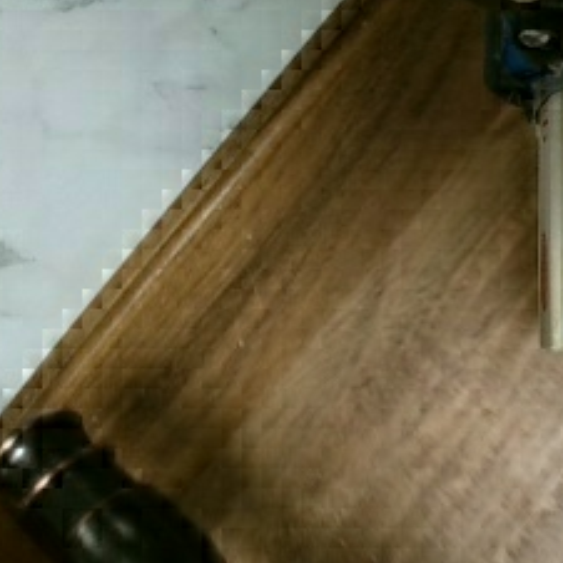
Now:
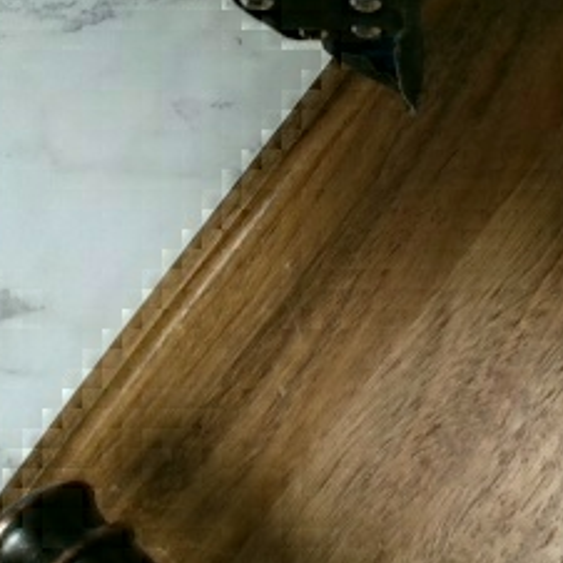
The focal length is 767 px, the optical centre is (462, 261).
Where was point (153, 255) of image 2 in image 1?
[132, 218]
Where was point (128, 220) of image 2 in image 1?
[111, 186]
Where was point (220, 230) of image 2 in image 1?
[191, 202]
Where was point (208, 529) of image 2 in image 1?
[174, 455]
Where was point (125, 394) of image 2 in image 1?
[106, 339]
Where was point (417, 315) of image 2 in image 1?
[357, 284]
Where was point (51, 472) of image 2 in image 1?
[40, 403]
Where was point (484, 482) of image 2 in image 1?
[407, 425]
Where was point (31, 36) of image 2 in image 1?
[25, 12]
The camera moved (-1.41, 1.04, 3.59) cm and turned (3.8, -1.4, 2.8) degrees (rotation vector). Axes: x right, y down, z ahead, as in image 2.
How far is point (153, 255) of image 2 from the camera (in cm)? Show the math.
Match in image 1: (132, 218)
Lens distortion: small
Without the rotation = (132, 218) rotated by (-3.8, 1.4, -2.8) degrees = (154, 285)
Parallax in y = 285 - 255 = 30 px
Pixels from centre = 285 - 261 = 24 px
Depth = (focal length * move down - pixels from centre * move ahead) / parallax = (767 * 1.04 - 24 * 3.59) / 30 = (797.68 - 86.16) / 30 = 711.52 / 30 = 23.7 cm
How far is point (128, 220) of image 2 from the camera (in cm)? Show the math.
Match in image 1: (111, 186)
Lens distortion: small
Without the rotation = (111, 186) rotated by (-3.8, 1.4, -2.8) degrees = (133, 254)
Parallax in y = 254 - 220 = 34 px
Pixels from centre = 254 - 261 = -7 px
Depth = (focal length * move down - pixels from centre * move ahead) / parallax = (767 * 1.04 - (-7) * 3.59) / 34 = (797.68 - (-25.13)) / 34 = 822.81 / 34 = 24.2 cm
